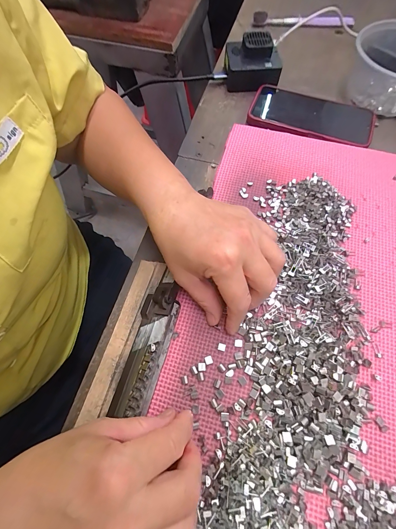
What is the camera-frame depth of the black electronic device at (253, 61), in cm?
38.6
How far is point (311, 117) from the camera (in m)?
0.352
